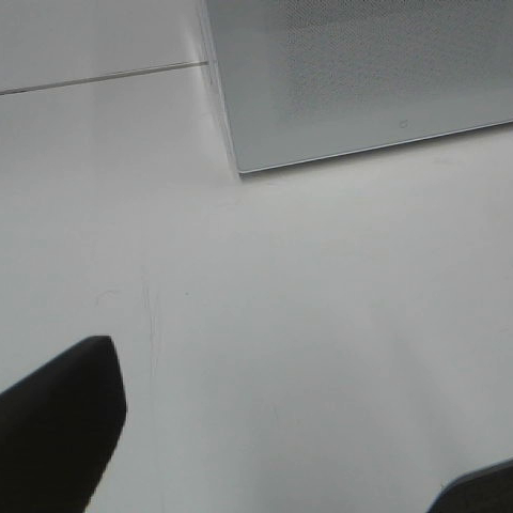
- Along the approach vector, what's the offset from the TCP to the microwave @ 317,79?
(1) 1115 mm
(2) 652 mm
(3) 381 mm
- (3) 381 mm
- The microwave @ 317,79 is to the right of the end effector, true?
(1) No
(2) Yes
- (1) No
